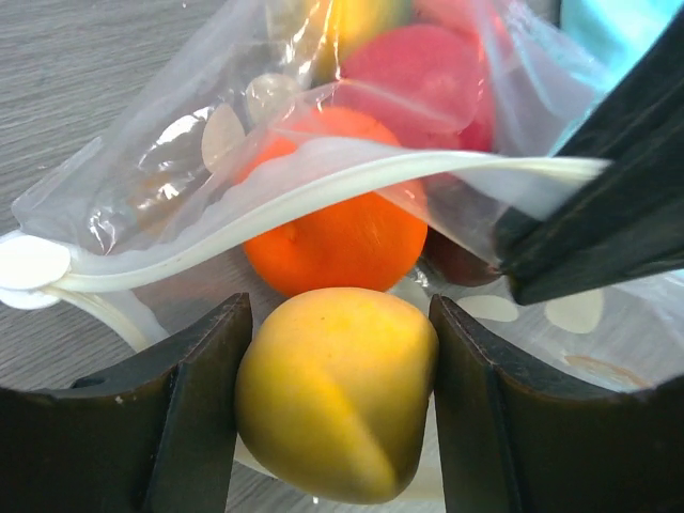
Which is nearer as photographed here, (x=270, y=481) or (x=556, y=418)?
(x=556, y=418)

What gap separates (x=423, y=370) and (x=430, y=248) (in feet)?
0.373

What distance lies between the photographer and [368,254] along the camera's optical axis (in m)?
0.150

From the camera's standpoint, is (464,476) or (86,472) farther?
(464,476)

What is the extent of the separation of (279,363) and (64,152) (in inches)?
5.96

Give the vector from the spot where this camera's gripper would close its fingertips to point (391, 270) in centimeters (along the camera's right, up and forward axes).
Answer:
(2.0, 1.2, 0.5)

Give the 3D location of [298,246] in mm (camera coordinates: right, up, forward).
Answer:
(-16, 4, 151)

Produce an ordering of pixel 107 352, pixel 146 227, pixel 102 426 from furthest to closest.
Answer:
pixel 146 227 → pixel 107 352 → pixel 102 426

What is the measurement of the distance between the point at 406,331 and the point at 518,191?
0.057m

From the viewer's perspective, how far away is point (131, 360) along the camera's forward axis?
0.088 metres

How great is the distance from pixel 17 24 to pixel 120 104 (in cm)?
6.0

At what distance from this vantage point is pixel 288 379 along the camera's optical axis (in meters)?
0.106

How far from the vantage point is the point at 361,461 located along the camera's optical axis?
0.331 feet

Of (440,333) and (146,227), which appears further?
(146,227)

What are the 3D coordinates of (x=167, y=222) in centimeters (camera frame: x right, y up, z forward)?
(-7.9, 1.6, 18.9)

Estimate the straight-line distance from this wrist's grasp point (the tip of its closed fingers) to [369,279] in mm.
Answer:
16

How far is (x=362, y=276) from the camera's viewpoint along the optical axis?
0.500 ft

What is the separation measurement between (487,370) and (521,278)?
0.070 ft

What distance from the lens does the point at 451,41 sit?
7.24 inches

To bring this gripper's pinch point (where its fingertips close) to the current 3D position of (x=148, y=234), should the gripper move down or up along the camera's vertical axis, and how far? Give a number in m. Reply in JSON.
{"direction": "up", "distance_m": 0.027}

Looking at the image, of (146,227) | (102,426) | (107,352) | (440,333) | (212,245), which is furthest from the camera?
(146,227)

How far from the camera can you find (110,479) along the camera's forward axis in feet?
0.206

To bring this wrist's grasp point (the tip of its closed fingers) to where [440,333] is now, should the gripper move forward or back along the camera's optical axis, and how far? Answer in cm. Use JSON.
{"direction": "back", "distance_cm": 2.9}

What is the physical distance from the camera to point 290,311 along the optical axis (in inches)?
4.71

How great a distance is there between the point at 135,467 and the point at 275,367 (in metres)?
0.046

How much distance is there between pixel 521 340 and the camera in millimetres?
231

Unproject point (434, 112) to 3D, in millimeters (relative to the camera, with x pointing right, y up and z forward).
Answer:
(37, 59, 169)
